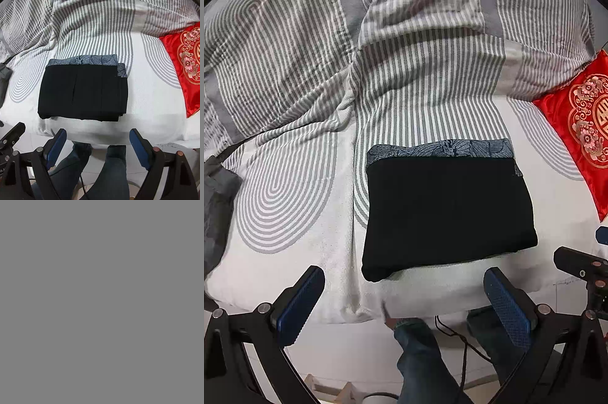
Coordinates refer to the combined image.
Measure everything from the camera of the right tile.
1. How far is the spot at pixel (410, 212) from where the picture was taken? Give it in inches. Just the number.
10.7
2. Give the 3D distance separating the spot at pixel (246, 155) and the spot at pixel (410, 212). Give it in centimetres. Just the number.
56.3
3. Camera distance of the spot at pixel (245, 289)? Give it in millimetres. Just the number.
313
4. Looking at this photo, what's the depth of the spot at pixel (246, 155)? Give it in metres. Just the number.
0.440
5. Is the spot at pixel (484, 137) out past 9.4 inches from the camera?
yes
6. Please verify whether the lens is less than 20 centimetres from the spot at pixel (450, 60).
no
